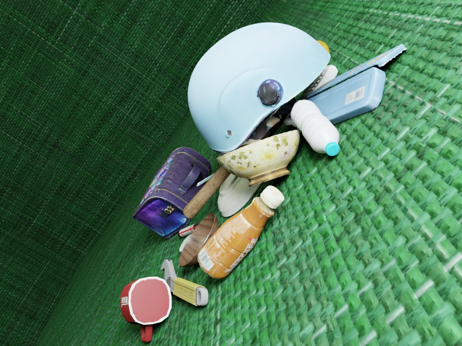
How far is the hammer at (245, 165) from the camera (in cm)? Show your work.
Edge pixels: (189, 218), (295, 130)
Physical size parallel to the image plane ≈ 27.3 cm
Size in pixels = √((295 - 189)² + (218 - 130)²) = 138 px
Focal length ≈ 440 px
Depth = focal length × physical size / size in pixels = 440 × 27.3 / 138 = 87.0 cm
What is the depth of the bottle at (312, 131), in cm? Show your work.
Edge pixels: (295, 102), (336, 154)
Physical size parallel to the image plane ≈ 10.0 cm
Size in pixels = √((336 - 295)² + (154 - 102)²) = 66 px
Depth = focal length × physical size / size in pixels = 440 × 10.0 / 66 = 66.7 cm
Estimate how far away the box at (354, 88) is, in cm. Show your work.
Edge pixels: (302, 98), (405, 46)
Physical size parallel to the image plane ≈ 18.3 cm
Size in pixels = √((405 - 302)² + (98 - 46)²) = 115 px
Depth = focal length × physical size / size in pixels = 440 × 18.3 / 115 = 70.0 cm
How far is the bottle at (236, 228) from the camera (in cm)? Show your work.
Edge pixels: (279, 190), (205, 272)
Physical size parallel to the image plane ≈ 16.9 cm
Size in pixels = √((279 - 205)² + (272 - 190)²) = 110 px
Depth = focal length × physical size / size in pixels = 440 × 16.9 / 110 = 67.6 cm
